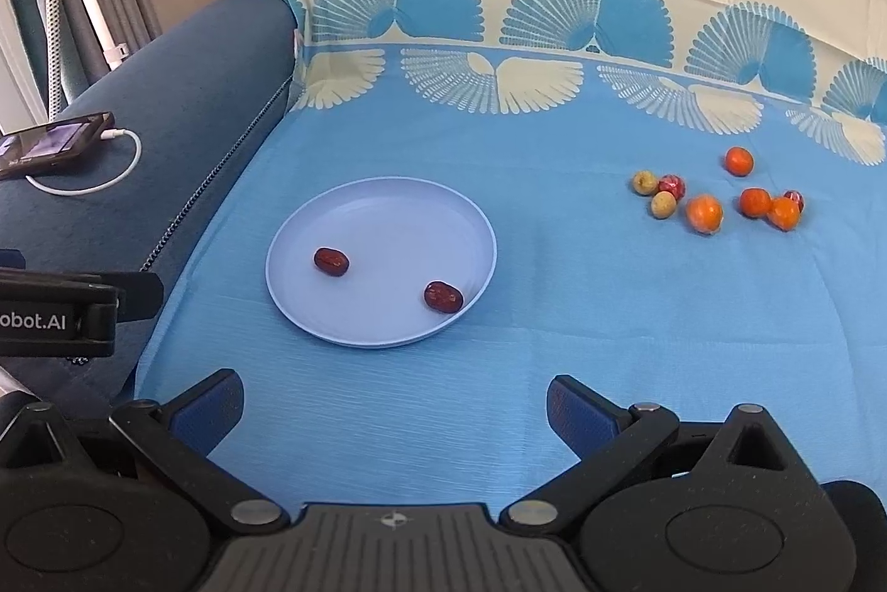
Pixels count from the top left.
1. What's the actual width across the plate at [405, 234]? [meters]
0.197
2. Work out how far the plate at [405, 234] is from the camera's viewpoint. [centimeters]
43.6
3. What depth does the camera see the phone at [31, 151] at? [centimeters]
32.5
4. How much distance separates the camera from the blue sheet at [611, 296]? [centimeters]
36.9
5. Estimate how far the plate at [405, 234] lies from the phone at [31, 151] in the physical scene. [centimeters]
36.7
